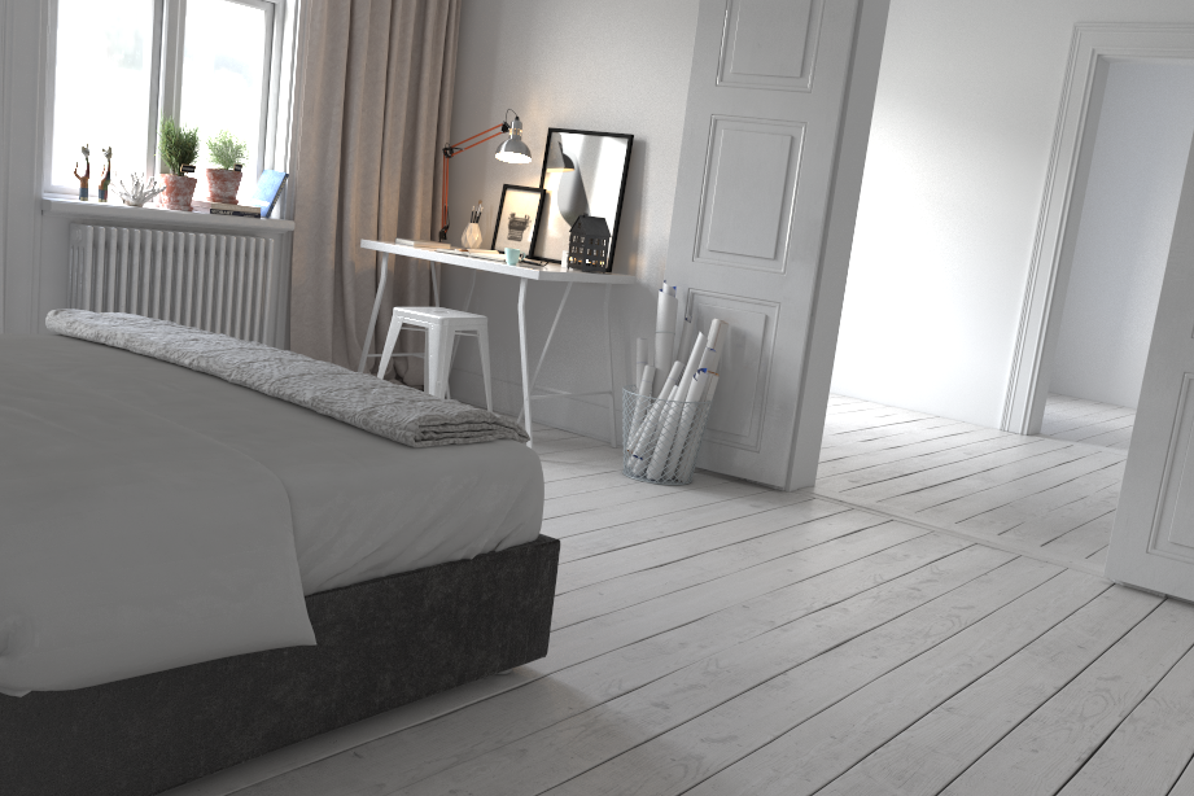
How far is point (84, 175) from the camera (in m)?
4.429
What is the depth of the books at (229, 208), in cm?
495.2
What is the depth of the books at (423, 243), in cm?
532.1
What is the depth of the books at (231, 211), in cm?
496.4
